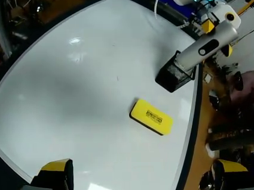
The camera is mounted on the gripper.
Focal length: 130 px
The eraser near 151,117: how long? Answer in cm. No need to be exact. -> about 11cm
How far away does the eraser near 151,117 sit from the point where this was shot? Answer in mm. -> about 306mm
